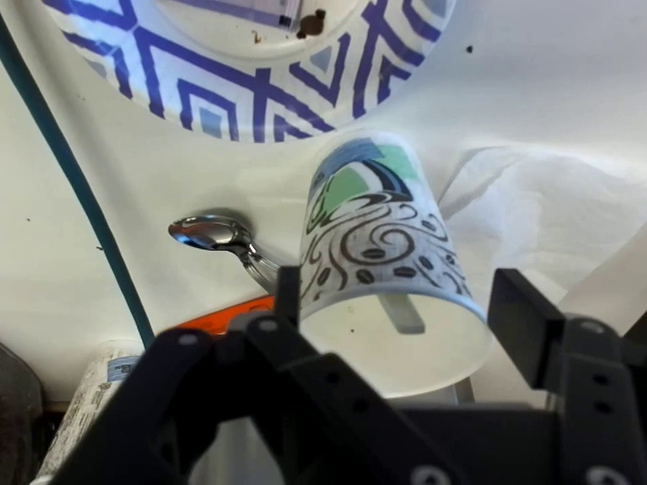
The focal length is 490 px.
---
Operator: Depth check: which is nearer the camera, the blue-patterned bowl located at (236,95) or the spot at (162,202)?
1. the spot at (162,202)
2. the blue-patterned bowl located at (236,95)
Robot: 2
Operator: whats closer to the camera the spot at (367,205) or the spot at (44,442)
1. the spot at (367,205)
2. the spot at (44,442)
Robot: 1
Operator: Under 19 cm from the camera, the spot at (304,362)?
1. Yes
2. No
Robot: 1
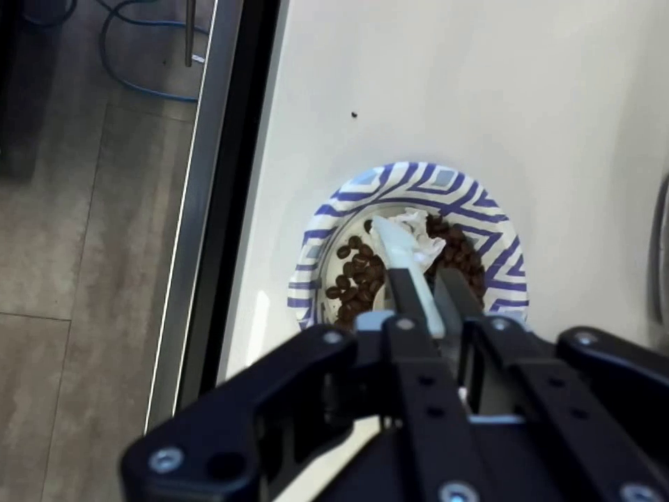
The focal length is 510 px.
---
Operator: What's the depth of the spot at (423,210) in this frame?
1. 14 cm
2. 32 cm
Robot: 2
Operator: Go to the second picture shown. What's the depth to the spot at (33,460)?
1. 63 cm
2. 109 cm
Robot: 2
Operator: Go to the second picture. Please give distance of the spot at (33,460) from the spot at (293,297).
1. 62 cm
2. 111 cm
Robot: 2
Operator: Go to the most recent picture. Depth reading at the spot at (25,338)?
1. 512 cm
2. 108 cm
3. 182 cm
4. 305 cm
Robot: 2
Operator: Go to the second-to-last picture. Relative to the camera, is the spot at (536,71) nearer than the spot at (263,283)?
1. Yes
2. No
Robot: 1
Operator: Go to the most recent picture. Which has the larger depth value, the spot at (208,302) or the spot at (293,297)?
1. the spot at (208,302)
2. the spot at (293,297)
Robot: 1
